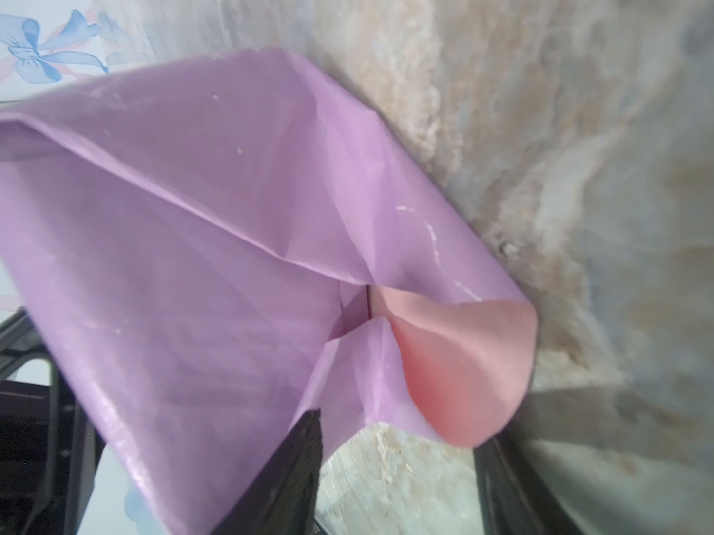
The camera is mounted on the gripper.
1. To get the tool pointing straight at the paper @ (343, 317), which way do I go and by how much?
0.019 m left, 0.013 m up
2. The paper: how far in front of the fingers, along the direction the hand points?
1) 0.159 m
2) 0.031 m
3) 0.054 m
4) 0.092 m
2
